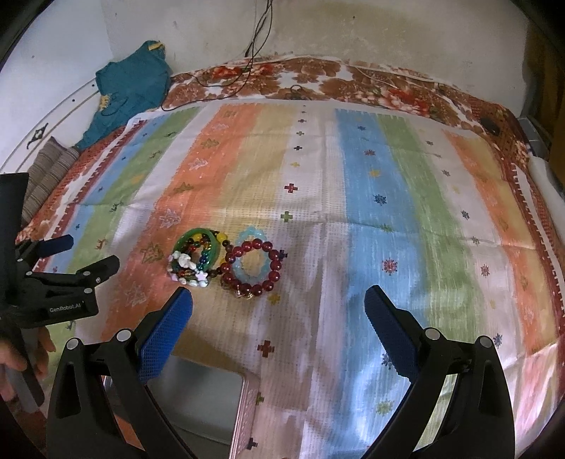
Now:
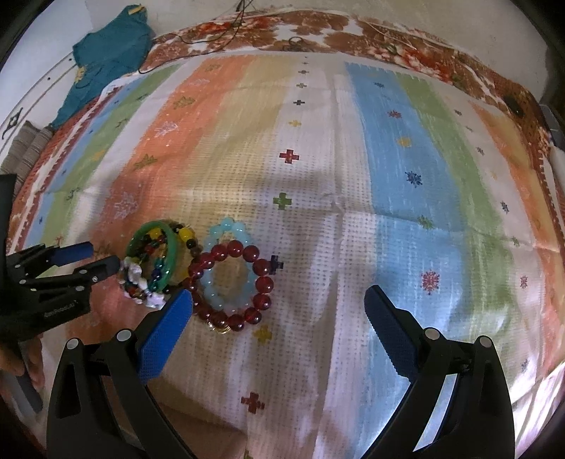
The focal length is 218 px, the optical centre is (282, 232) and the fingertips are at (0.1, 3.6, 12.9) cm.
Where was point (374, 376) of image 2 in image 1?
[351, 326]
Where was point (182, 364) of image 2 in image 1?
[215, 324]
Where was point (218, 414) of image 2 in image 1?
[239, 361]
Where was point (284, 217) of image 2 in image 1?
[287, 226]
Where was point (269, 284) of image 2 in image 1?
[278, 265]
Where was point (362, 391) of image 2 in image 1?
[343, 336]
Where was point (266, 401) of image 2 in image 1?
[275, 344]
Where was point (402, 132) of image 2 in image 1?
[373, 166]
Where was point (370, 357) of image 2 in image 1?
[347, 313]
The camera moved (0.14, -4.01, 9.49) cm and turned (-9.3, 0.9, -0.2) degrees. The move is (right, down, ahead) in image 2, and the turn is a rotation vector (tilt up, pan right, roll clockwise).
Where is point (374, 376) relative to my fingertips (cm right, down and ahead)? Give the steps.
Same point in image 1: (351, 326)
Lens distortion: too large to triangulate
Depth by eye ~ 12.3 cm
Right of the camera ~ 6.7 cm
Down from the camera ~ 10.6 cm
From the fingertips = (right, down, depth) - fingertips = (6.7, 10.6, 12.3) - (0.1, 3.6, 12.9) = (6.6, 7.0, -0.6) cm
Is that point where the fingertips would close? no
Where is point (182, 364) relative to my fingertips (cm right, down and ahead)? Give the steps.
Same point in image 1: (215, 324)
Lens distortion: too large to triangulate
Depth by eye ~ 13.6 cm
Right of the camera ~ -7.9 cm
Down from the camera ~ 10.5 cm
From the fingertips = (right, down, depth) - fingertips = (-7.9, 10.5, 13.6) - (0.1, 3.6, 12.9) = (-8.0, 6.9, 0.7) cm
Is that point where the fingertips would close? no
